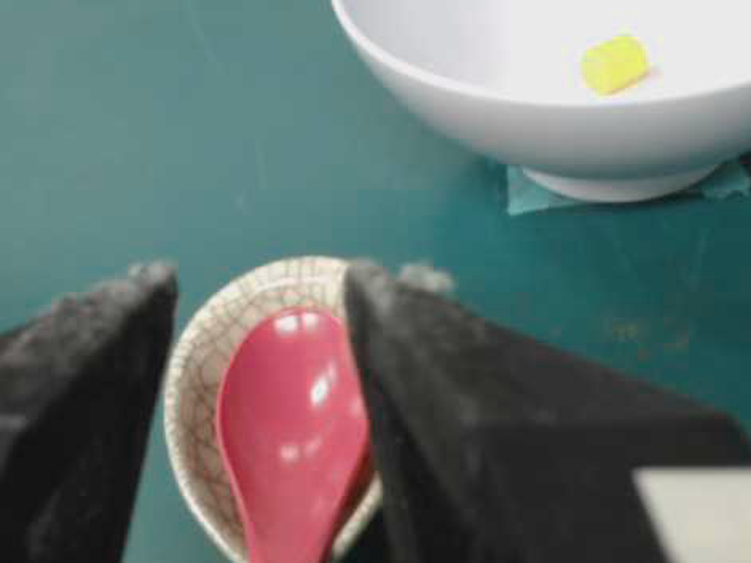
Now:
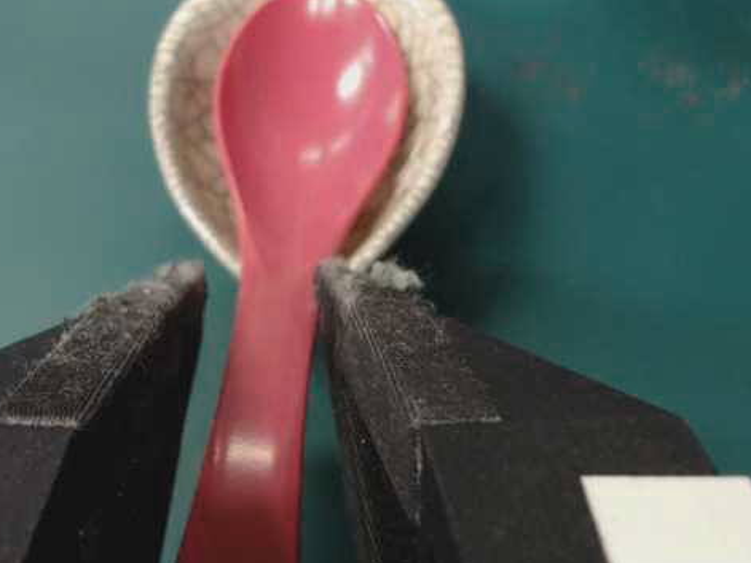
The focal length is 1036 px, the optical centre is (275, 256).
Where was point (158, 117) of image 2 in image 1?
[170, 425]
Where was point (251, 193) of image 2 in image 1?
[246, 487]
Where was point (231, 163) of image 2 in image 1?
[231, 460]
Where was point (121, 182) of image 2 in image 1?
[154, 476]
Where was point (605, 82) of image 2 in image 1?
[564, 344]
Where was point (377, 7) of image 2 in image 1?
hidden
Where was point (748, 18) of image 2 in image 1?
[690, 271]
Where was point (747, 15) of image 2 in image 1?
[688, 268]
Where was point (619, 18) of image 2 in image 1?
[575, 283]
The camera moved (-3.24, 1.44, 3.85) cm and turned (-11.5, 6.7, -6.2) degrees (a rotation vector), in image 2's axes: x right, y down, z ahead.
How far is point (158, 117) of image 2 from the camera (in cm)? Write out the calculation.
Match in image 1: (170, 425)
Lens distortion: small
Without the rotation = (170, 425) rotated by (11.5, -6.7, 6.2) degrees = (41, 198)
Disparity in x = 41 - 158 = -117 px
Pixels from centre = 41 - 275 = -234 px
Depth = (focal length * move right - pixels from centre * move ahead) / disparity = (1036 * (-3.24) - (-234) * 3.85) / (-117) = (-3356.64 - (-900.9)) / (-117) = -2455.74 / (-117) = 21.0 cm
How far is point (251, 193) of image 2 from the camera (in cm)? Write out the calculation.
Match in image 1: (246, 487)
Lens distortion: small
Without the rotation = (246, 487) rotated by (11.5, -6.7, 6.2) degrees = (112, 266)
Disparity in x = 112 - 251 = -139 px
Pixels from centre = 112 - 275 = -163 px
Depth = (focal length * move right - pixels from centre * move ahead) / disparity = (1036 * (-3.24) - (-163) * 3.85) / (-139) = (-3356.64 - (-627.55)) / (-139) = -2729.09 / (-139) = 19.6 cm
